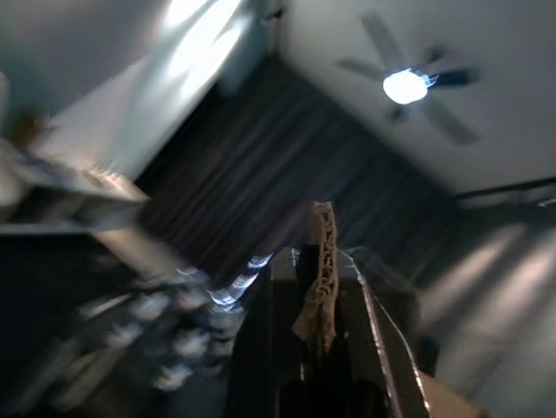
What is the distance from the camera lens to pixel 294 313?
76 mm

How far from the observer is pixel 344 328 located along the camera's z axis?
71mm

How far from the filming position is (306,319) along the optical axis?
0.07 meters

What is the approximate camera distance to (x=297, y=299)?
0.08 metres

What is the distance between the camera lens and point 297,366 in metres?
0.07

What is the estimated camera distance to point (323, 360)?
70mm
